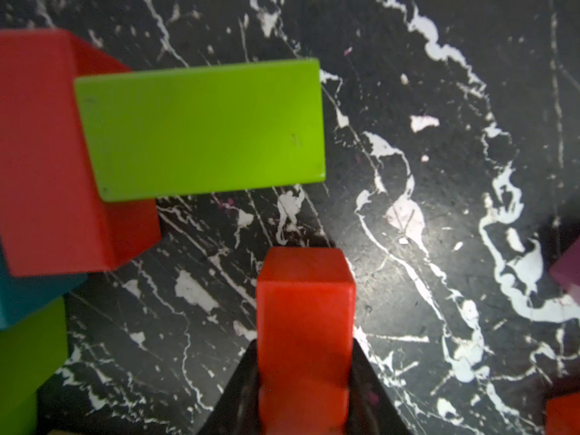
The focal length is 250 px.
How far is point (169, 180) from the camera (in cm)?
6.4
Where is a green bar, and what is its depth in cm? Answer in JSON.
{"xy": [203, 129], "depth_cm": 6.3}
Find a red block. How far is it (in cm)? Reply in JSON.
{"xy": [304, 296], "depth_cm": 6.9}
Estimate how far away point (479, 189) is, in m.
0.096
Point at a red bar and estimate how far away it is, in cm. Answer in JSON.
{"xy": [37, 159], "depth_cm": 5.9}
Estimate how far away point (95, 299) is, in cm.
9.7
